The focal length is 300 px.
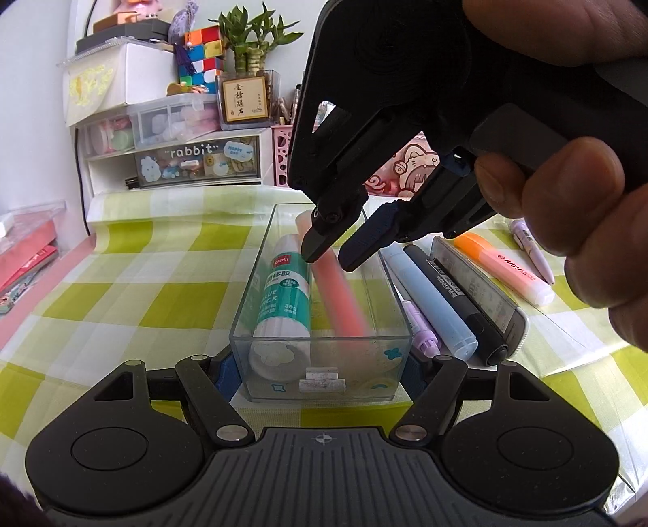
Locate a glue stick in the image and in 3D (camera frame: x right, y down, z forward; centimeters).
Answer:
[284, 296], at (-2.0, 1.2, 15.5)

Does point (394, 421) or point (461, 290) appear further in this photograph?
point (461, 290)

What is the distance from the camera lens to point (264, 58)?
324mm

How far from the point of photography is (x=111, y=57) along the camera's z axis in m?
0.181

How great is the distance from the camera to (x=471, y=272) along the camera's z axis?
0.621ft

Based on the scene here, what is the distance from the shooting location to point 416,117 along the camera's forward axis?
8.5 centimetres

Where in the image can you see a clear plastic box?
(259,284)

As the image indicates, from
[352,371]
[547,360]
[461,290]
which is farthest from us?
[461,290]

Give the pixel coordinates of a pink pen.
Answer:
(340, 300)

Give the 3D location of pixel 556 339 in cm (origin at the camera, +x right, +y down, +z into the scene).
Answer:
(16.2, 4.6, 16.0)

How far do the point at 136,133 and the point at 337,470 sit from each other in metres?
0.338

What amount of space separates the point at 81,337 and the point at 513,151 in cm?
24.9

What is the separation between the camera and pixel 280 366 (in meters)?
0.115

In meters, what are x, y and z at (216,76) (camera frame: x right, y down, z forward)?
(-0.135, -0.250, 0.307)

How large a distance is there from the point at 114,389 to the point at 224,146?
266mm

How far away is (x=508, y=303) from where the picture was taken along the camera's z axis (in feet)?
0.506

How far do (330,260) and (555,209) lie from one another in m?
0.142

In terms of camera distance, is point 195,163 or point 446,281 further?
point 195,163

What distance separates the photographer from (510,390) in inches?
2.84

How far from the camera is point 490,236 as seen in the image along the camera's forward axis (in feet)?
1.001
